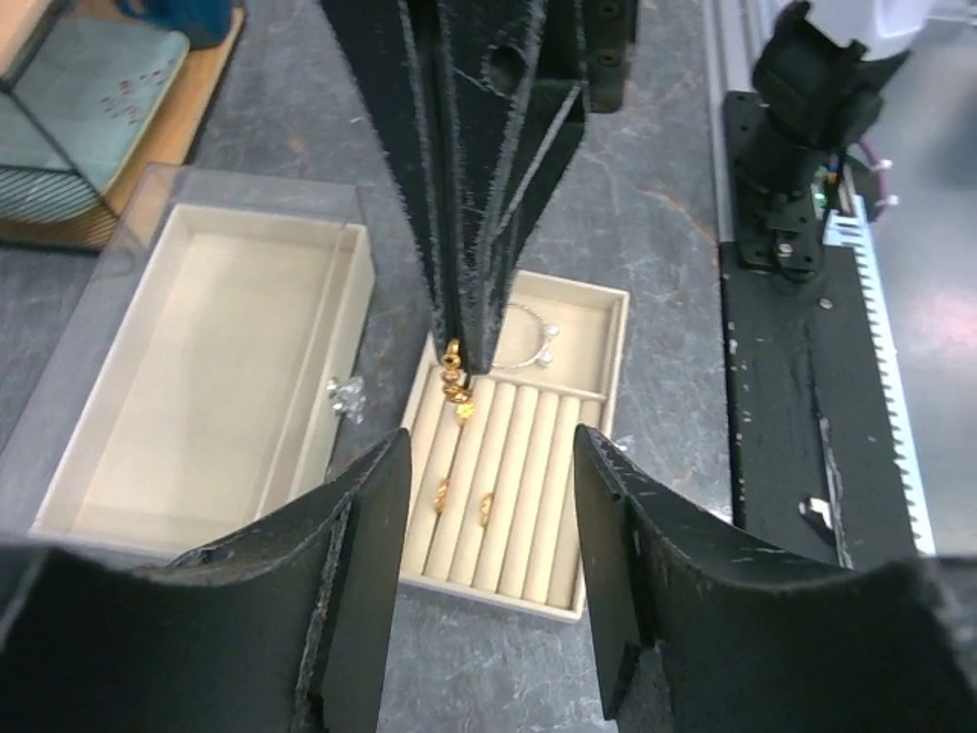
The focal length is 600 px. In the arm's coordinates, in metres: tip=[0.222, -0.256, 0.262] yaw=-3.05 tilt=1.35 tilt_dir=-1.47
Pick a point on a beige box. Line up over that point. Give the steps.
Beige box: at (513, 561)
Spot straight below the gripper: (497, 576)
Gap right in the picture ≈ 0.010 m
Gap up in the picture ≈ 0.009 m
Picture right, in the arm's axes = (cos(yaw), sin(yaw)) = (cos(-3.05), sin(-3.05)) = (-0.996, -0.091)
Picture up, in the arm's axes = (-sin(yaw), cos(yaw)) = (0.091, -0.996)
Move = gap right × picture right + gap up × picture up = 0.010 × (-0.996, -0.091) + 0.009 × (0.091, -0.996) = (-0.009, -0.010) m
New position = tip + move = (0.222, -0.256) + (-0.009, -0.010) = (0.213, -0.266) m
Distance to move = √((-0.009)² + (-0.010)²) = 0.013 m
Lined up before the move (within 0.02 m)? 0.013 < 0.02, so yes
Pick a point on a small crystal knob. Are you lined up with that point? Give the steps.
Small crystal knob: at (347, 396)
Spot straight below the gripper: (497, 576)
Gap right in the picture ≈ -0.092 m
Gap up in the picture ≈ 0.101 m
Picture right, in the arm's axes = (cos(yaw), sin(yaw)) = (cos(-3.05), sin(-3.05)) = (-0.996, -0.091)
Picture up, in the arm's axes = (-sin(yaw), cos(yaw)) = (0.091, -0.996)
Move = gap right × picture right + gap up × picture up = -0.092 × (-0.996, -0.091) + 0.101 × (0.091, -0.996) = (0.101, -0.092) m
New position = tip + move = (0.222, -0.256) + (0.101, -0.092) = (0.323, -0.348) m
Distance to move = √(0.101² + (-0.092)²) = 0.137 m
Lined up (within 0.02 m)? 0.137 ≥ 0.02, so no
